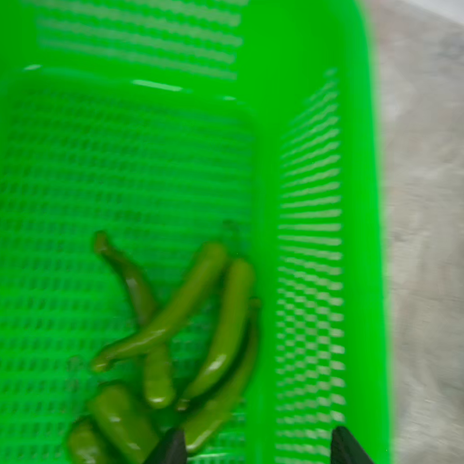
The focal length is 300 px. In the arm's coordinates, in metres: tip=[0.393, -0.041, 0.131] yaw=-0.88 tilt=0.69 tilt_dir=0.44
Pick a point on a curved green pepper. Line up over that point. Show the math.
Curved green pepper: at (210, 261)
Going straight down, the gripper lands at: (228, 386)
Offset right in the image ≈ -0.013 m
Offset up in the image ≈ 0.072 m
Image right, in the arm's axes = (cos(yaw), sin(yaw)) = (cos(-0.88), sin(-0.88)) = (0.637, -0.771)
Image up, in the arm's axes = (-sin(yaw), cos(yaw)) = (0.771, 0.637)
Move = offset right * image right + offset up * image up = -0.013 * (0.637, -0.771) + 0.072 * (0.771, 0.637) = (0.047, 0.056) m
New position = tip + move = (0.393, -0.041) + (0.047, 0.056) = (0.440, 0.015) m
Length of the move = sqrt(0.047^2 + 0.056^2) = 0.073 m
Lined up to begin with (within 0.02 m)? 0.073 >= 0.02, so no
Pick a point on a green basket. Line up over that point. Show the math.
Green basket: at (37, 119)
Going straight down, the gripper lands at: (228, 386)
Offset right in the image ≈ -0.134 m
Offset up in the image ≈ 0.168 m
Image right, in the arm's axes = (cos(yaw), sin(yaw)) = (cos(-0.88), sin(-0.88)) = (0.637, -0.771)
Image up, in the arm's axes = (-sin(yaw), cos(yaw)) = (0.771, 0.637)
Move = offset right * image right + offset up * image up = -0.134 * (0.637, -0.771) + 0.168 * (0.771, 0.637) = (0.044, 0.210) m
New position = tip + move = (0.393, -0.041) + (0.044, 0.210) = (0.437, 0.169) m
Length of the move = sqrt(0.044^2 + 0.210^2) = 0.215 m
Lined up to begin with (within 0.02 m)? 0.215 >= 0.02, so no
